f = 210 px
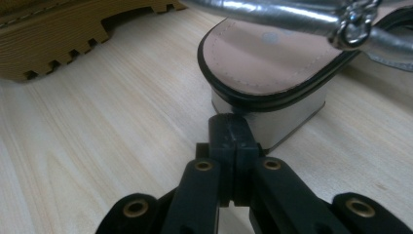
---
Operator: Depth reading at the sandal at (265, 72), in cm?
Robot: 8.5 centimetres
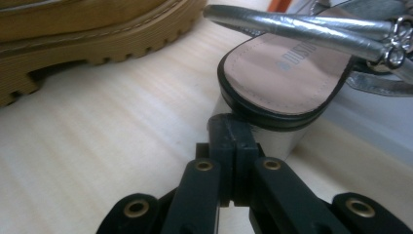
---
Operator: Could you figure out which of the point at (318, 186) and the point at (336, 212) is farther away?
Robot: the point at (318, 186)
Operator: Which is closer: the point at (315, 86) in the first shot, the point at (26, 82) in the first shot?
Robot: the point at (315, 86) in the first shot
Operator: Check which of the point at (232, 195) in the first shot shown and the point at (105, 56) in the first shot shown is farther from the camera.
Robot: the point at (105, 56) in the first shot shown
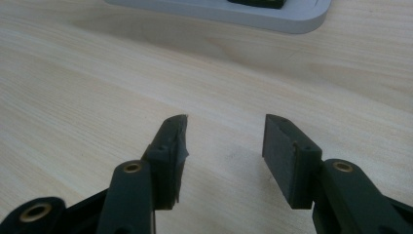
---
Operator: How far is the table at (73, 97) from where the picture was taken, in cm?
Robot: 17.8 centimetres
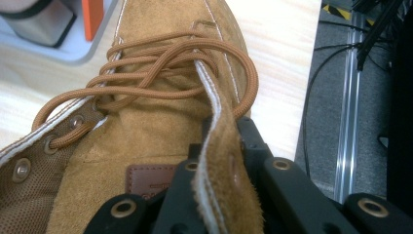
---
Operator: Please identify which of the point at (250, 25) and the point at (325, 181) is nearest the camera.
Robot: the point at (250, 25)
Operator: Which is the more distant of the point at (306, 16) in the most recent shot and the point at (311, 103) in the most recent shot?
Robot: the point at (311, 103) in the most recent shot
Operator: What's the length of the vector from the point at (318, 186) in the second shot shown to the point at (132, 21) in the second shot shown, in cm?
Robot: 18.0 centimetres
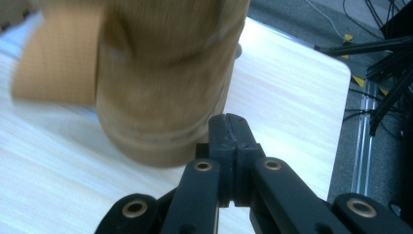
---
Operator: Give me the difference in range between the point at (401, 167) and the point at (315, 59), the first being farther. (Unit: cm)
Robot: 62.8 centimetres
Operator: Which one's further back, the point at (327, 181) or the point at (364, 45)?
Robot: the point at (364, 45)
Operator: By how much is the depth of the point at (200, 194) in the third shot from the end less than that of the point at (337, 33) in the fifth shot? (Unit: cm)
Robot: 117.8 centimetres
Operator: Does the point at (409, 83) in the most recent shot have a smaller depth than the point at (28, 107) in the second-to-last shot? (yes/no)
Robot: no
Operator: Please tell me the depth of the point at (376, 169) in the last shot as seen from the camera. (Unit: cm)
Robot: 104.4 centimetres
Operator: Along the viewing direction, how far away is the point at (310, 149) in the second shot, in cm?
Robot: 14.1 centimetres
